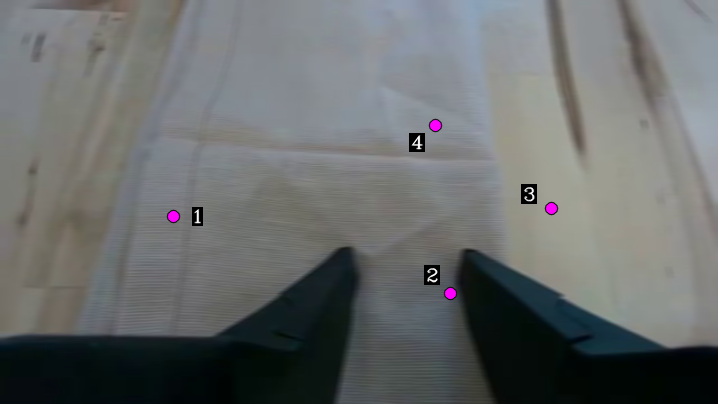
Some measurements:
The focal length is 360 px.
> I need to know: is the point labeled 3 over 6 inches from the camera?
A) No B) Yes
A
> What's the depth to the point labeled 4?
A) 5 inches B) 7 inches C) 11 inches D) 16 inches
A
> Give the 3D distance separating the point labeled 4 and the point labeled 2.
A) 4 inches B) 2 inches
B
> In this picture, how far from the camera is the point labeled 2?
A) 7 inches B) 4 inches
B
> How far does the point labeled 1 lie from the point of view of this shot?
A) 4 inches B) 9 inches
A
